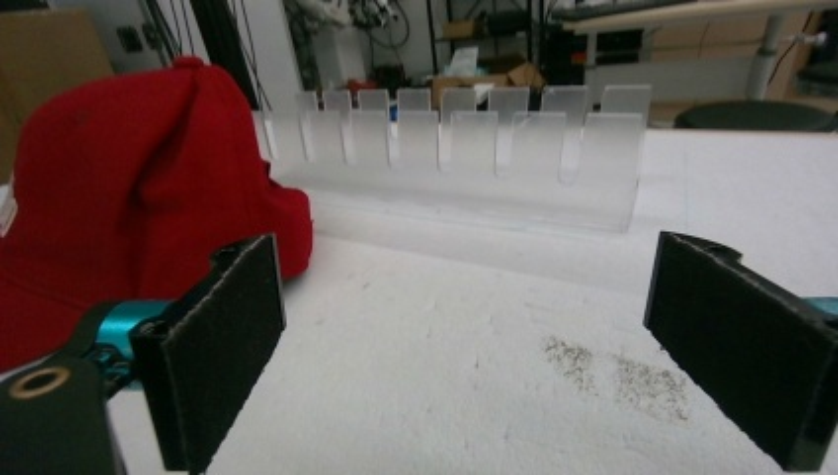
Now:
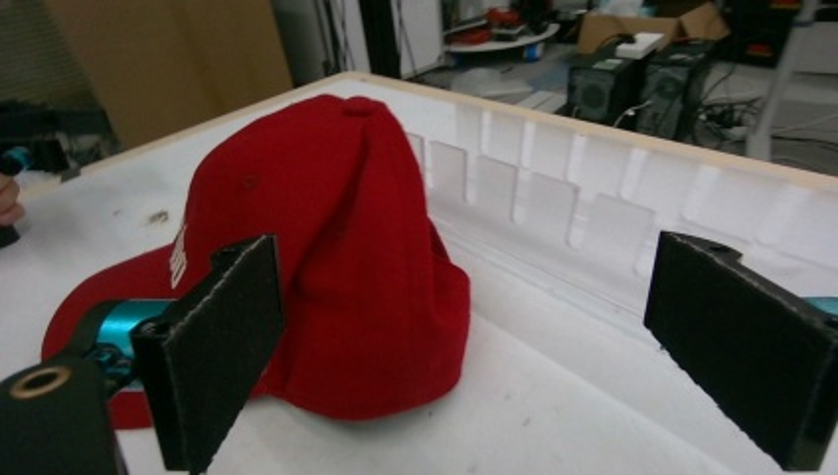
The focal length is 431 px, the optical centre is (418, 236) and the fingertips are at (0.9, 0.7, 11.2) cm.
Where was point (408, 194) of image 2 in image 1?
[236, 119]
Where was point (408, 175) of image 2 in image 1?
[236, 105]
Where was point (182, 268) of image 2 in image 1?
[12, 216]
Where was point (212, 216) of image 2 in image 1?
[44, 154]
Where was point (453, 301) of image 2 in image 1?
[289, 196]
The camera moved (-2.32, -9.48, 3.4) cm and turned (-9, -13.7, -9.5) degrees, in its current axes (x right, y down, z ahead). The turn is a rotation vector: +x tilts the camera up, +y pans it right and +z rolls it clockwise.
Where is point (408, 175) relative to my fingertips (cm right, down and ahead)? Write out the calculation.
In image 1: (236, 105)
Lens distortion: small
With the camera's turn undone = (236, 105) rotated by (9, 13.7, 9.5) degrees = (369, 17)
Shift in y = 17 - 175 = -158 px
Pixels from centre = 17 - 236 = -219 px
Depth = (focal length * move down - pixels from centre * move ahead) / shift = (431 * (-9.48) - (-219) * 3.4) / (-158) = (-4085.88 - (-744.6)) / (-158) = -3341.28 / (-158) = 21.1 cm
Right of the camera = (x - centre x) * depth / focal length = (408 - 418) * 21.1 / 431 = -0.5 cm
Down from the camera = (y - centre y) * depth / focal length = (175 - 236) * 21.1 / 431 = -3.0 cm
From the fingertips = (right, down, depth) - fingertips = (-0.5, -3.0, 21.1) - (0.9, 0.7, 11.2) = (-1.4, -3.7, 9.9) cm
Between the fingers? no
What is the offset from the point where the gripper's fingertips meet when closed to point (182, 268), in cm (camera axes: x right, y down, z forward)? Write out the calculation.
In image 1: (12, 216)
Lens distortion: small
With the camera's turn undone = (12, 216) rotated by (9, 13.7, 9.5) degrees = (177, 106)
Shift in y = 106 - 268 = -162 px
Pixels from centre = 106 - 236 = -130 px
Depth = (focal length * move down - pixels from centre * move ahead) / shift = (431 * (-9.48) - (-130) * 3.4) / (-162) = (-4085.88 - (-442)) / (-162) = -3643.88 / (-162) = 22.5 cm
Right of the camera = (x - centre x) * depth / focal length = (182 - 418) * 22.5 / 431 = -12.3 cm
Down from the camera = (y - centre y) * depth / focal length = (268 - 236) * 22.5 / 431 = 1.7 cm
From the fingertips = (right, down, depth) - fingertips = (-12.3, 1.7, 22.5) - (0.9, 0.7, 11.2) = (-13.2, 1.0, 11.3) cm
Between the fingers? no
